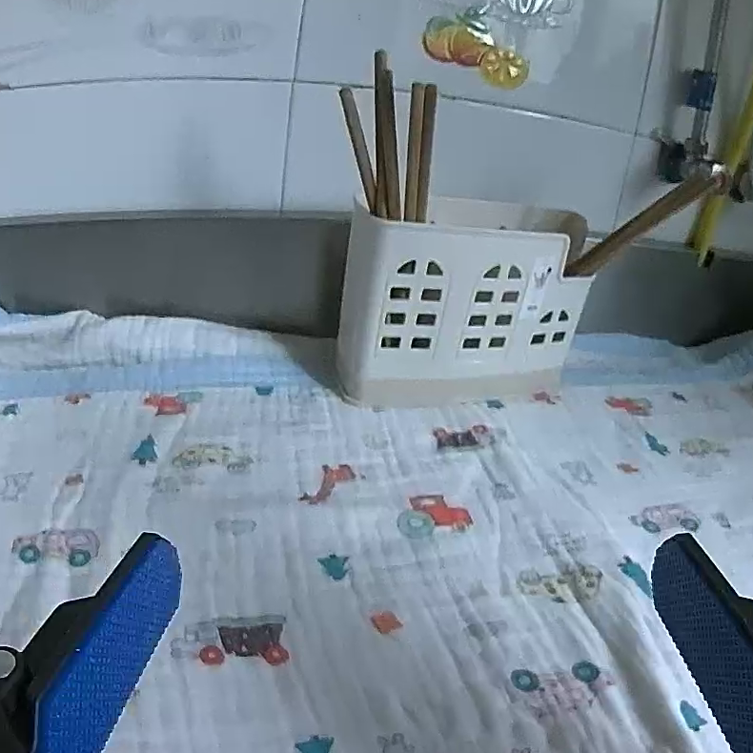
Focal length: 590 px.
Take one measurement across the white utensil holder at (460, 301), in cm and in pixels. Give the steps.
True size ≈ 15.4 cm
Edge pixels: (456, 400), (475, 200)
Size in pixels = √((475 − 456)² + (400 − 200)²) = 201 px
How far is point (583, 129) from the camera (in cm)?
49.8
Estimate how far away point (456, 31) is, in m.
0.421
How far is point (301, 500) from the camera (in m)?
0.330
